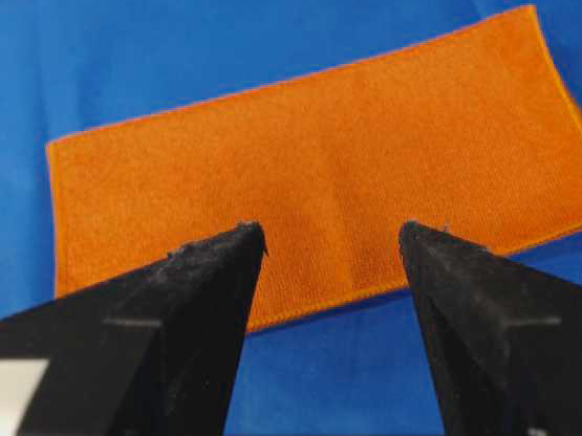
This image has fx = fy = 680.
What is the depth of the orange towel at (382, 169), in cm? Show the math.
Physical span ≈ 28.4 cm
Opposite edges: (58, 262), (579, 114)
Span in the image = √((579 - 58)² + (262 - 114)²) = 542 px
Depth = focal length · physical span / span in the image = 680 · 28.4 / 542 = 35.6 cm
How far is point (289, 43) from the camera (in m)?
0.41
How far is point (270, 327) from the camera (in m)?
0.33
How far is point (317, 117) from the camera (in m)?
0.38
